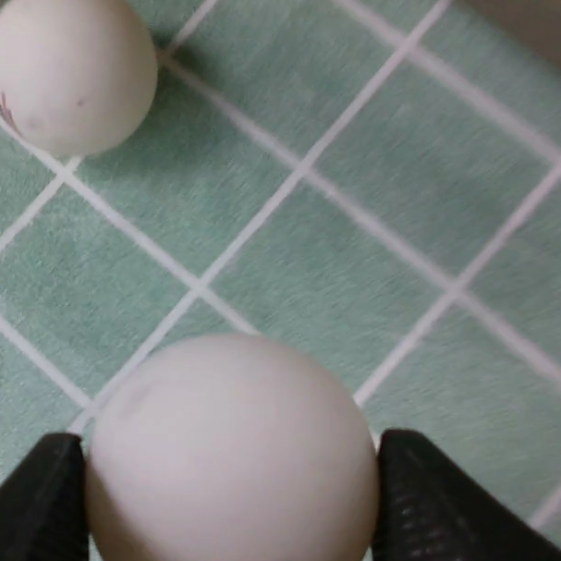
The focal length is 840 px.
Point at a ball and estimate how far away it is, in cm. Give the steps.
Location: (234, 474)
Opposite edges: (87, 465), (376, 465)
Size in the image = 376 - 87 = 289 px
True size ≈ 3.8 cm
Distance = focal length * true size / size in the image = 840 * 3.8 / 289 = 11.0 cm
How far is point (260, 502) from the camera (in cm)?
10.2
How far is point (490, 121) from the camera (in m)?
0.230
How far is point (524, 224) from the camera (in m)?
0.224
